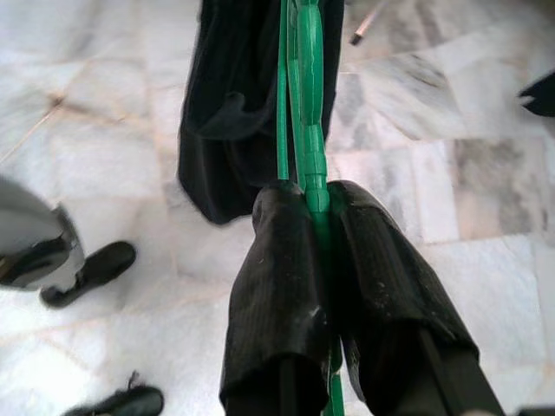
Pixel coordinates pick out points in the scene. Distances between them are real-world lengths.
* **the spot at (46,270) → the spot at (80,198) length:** 42 cm
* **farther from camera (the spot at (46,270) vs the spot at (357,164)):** the spot at (357,164)
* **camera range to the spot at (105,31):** 92 cm
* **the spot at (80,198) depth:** 77 cm
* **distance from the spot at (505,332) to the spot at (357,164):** 53 cm
